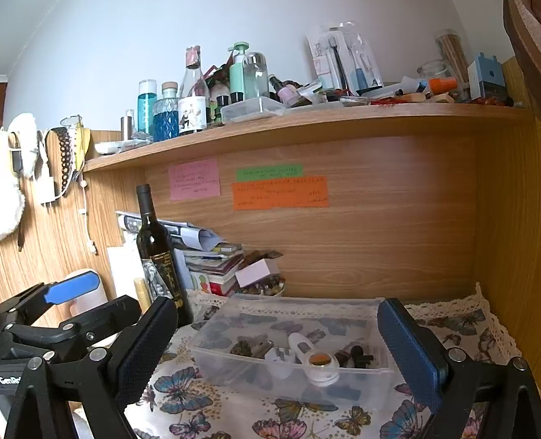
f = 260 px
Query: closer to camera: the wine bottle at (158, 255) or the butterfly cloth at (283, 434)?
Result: the butterfly cloth
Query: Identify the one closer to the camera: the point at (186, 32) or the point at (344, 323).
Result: the point at (344, 323)
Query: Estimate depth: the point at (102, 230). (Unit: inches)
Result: 19.1 inches
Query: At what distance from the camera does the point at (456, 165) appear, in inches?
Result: 15.3 inches
